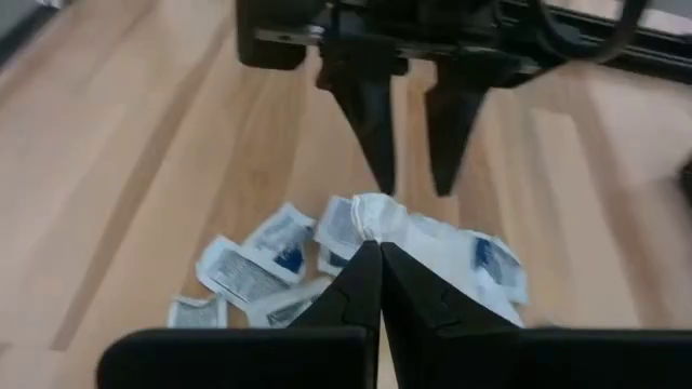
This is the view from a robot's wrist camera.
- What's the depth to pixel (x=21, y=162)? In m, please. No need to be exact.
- About 0.22 m.
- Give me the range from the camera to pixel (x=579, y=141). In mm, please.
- About 334 mm.
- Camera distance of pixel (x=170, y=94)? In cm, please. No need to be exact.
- About 27 cm.
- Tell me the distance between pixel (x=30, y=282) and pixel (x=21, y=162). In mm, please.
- About 84 mm.
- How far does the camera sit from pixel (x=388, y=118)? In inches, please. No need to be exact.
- About 7 in.
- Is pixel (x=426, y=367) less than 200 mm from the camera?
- Yes.
